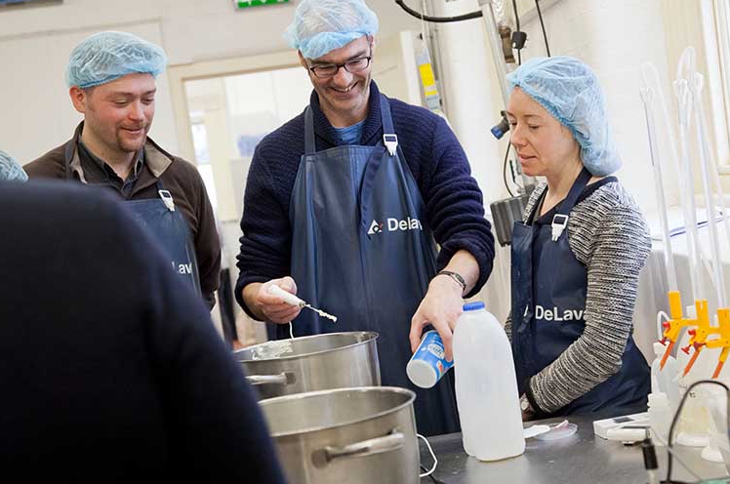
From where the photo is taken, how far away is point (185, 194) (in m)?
2.61

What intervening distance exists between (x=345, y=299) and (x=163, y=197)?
0.66 metres

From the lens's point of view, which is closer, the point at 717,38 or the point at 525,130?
the point at 525,130

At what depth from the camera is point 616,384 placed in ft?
5.93

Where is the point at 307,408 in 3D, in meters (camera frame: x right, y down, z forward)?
(-0.07, 0.22, 1.22)

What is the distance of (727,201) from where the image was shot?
7.52ft

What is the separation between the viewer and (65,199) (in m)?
0.59

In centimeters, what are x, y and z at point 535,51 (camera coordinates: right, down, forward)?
(62, -69, 341)

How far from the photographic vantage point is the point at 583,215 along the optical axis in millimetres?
1844

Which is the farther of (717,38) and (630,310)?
(717,38)

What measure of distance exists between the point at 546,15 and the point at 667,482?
2.43 meters

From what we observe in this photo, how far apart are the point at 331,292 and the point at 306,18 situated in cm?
60

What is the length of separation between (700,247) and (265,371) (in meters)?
0.71

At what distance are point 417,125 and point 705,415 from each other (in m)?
1.00

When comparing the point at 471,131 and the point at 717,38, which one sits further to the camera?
the point at 471,131

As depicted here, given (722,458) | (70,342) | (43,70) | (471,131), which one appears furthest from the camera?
(43,70)

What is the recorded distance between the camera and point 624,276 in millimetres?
1733

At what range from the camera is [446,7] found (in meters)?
4.79

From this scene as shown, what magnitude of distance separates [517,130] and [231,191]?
6463 millimetres

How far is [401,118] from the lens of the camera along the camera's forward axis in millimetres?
2143

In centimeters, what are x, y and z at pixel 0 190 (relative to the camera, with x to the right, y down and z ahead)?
(-22, -3, 58)

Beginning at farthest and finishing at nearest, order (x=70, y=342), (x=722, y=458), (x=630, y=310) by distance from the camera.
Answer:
(x=630, y=310)
(x=722, y=458)
(x=70, y=342)

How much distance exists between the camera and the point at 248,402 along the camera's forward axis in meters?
0.65
